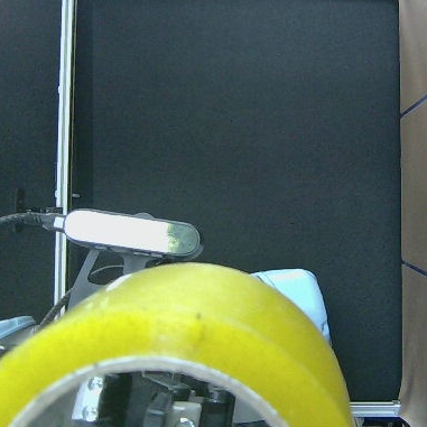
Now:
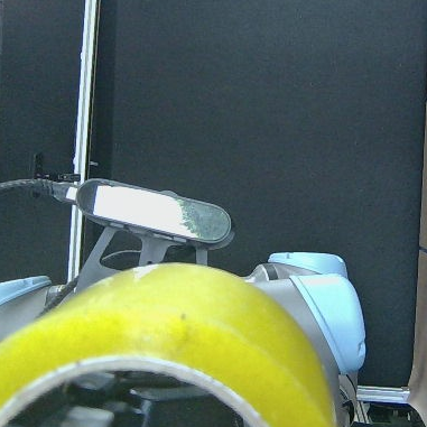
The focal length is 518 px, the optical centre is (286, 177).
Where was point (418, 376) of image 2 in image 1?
[408, 388]
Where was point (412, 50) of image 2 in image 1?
[384, 70]
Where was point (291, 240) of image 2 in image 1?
[277, 259]
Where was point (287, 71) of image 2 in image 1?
[264, 95]
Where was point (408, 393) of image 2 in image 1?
[399, 407]
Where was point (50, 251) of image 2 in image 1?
[35, 285]
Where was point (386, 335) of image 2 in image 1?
[374, 350]
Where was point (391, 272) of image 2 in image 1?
[376, 288]
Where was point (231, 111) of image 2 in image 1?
[210, 137]
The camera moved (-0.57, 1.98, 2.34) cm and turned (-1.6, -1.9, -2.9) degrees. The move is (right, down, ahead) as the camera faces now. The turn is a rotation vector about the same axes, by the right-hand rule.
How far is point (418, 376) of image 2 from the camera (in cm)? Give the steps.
Same point in image 1: (408, 388)
Lens distortion: small
With the camera's turn undone = (408, 388) rotated by (1.6, 1.9, 2.9) degrees = (414, 379)
Disparity in x = 414 - 418 = -4 px, too small to triangulate
Estimated depth ≈ 129.9 cm
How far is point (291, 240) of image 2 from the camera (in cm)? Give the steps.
Same point in image 1: (277, 259)
Lens distortion: small
With the camera's turn undone = (277, 259) rotated by (1.6, 1.9, 2.9) degrees = (290, 244)
Disparity in y = 244 - 240 = 4 px, too small to triangulate
Estimated depth ≈ 139.3 cm
